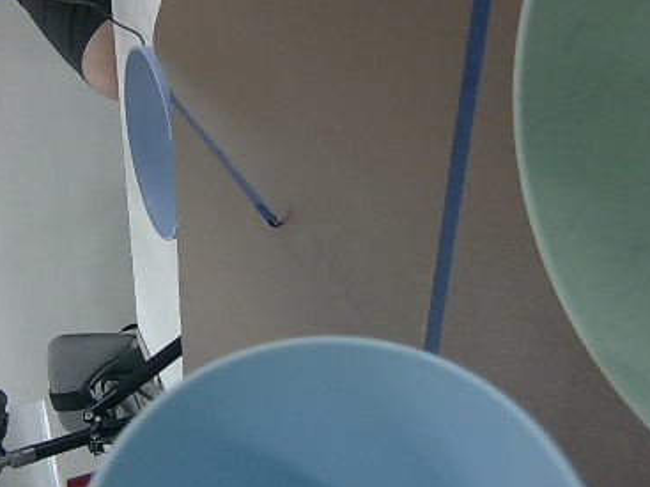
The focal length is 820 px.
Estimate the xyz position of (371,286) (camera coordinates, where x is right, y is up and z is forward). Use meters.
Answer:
(0.023, -0.021, 0.415)

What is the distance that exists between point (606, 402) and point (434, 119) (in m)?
0.125

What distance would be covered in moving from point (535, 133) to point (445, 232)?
0.148 meters

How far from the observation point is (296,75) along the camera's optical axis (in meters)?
0.444

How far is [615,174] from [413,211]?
169 mm

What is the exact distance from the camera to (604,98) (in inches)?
7.53

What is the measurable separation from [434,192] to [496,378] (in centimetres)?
7.8

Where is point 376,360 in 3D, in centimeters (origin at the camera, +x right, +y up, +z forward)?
(1.2, -2.7, 19.3)

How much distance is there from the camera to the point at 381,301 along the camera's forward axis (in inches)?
15.99

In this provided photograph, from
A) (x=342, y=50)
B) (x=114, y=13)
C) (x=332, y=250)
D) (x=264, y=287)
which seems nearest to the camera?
(x=342, y=50)

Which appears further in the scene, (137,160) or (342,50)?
(137,160)

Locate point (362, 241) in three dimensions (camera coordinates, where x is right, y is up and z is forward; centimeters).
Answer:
(1.8, 0.1, 41.3)

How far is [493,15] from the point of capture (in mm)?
285

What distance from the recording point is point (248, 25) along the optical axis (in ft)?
1.622

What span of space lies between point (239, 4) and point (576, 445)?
1.083ft

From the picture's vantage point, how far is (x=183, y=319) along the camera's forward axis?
0.809 metres

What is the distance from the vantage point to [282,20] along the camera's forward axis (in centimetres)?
44.6

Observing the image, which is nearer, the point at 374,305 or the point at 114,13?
the point at 374,305

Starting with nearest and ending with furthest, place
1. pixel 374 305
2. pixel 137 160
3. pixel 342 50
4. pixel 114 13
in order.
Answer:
pixel 342 50
pixel 374 305
pixel 137 160
pixel 114 13

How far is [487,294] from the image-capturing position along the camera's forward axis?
0.323 meters

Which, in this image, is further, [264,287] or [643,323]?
[264,287]

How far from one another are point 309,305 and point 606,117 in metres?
0.319

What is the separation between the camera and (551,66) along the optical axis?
0.189 metres
